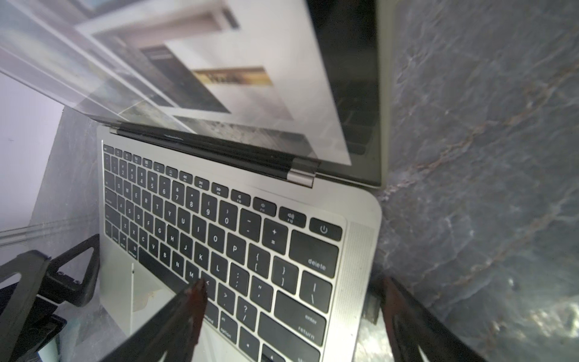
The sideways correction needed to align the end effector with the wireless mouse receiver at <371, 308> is 0.04 m to the right.
